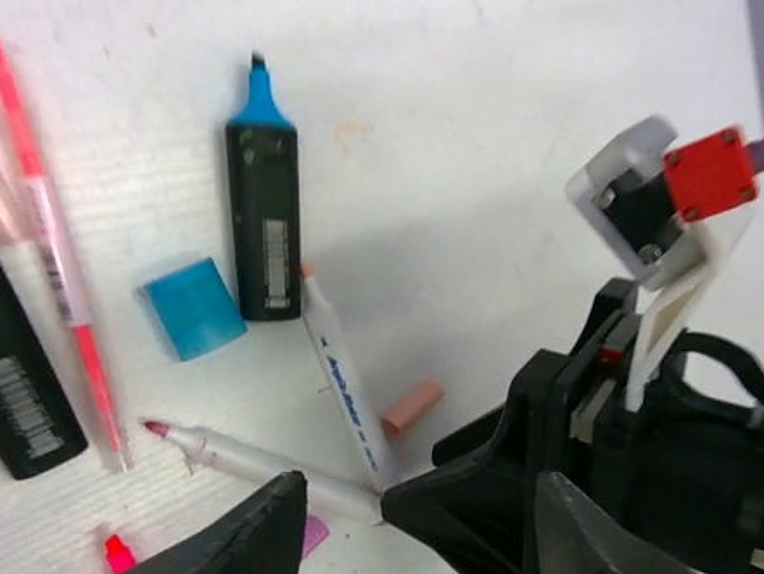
Input: Once the picture is rotated 180 degrees, which would have the larger top-origin y pixel value, the white pen at <208, 446> or the thin red pen at <54, 239>?
Output: The thin red pen
Input: From the camera's viewpoint, on which side of the white pen at <208, 446> is the thin red pen at <54, 239> located: left or right?
Output: Left
Input: If you stood behind the lens, would the white pen at <208, 446> be on your right compared to the thin red pen at <54, 239>?
Output: Yes
